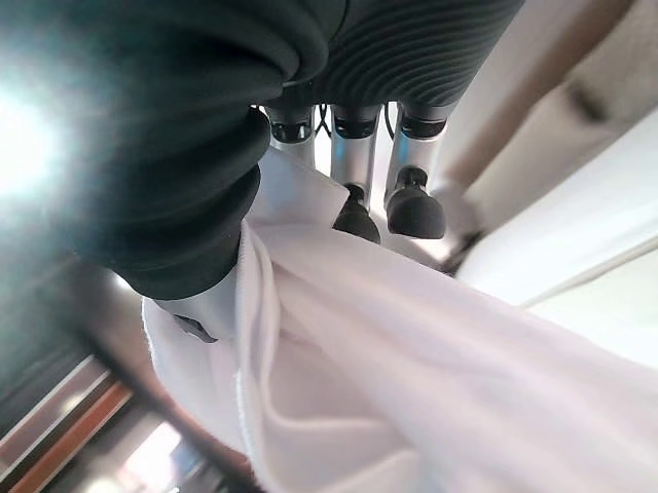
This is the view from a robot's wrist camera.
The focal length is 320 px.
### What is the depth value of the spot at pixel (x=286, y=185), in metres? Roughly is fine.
0.11m

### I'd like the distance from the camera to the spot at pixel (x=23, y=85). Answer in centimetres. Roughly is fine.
4cm

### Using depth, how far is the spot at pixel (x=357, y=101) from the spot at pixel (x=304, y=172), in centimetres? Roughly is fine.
3cm

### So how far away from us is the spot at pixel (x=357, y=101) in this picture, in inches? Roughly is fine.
4in

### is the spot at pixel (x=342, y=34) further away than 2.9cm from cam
Yes

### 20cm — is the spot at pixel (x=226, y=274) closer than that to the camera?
Yes

